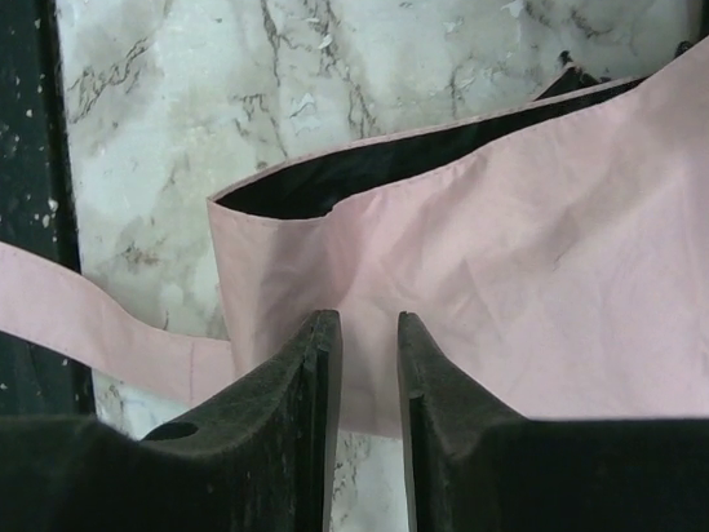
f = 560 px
> what depth is the pink cloth at (561, 275) at
About 15.7 cm.
> what depth is point (189, 270) at
About 21.4 cm.
> what depth is point (373, 66) at
About 21.6 cm.
> what depth is point (82, 235) at
About 21.3 cm.
> what depth is point (79, 141) at
About 21.3 cm.
> what depth is point (340, 27) at
About 21.6 cm.
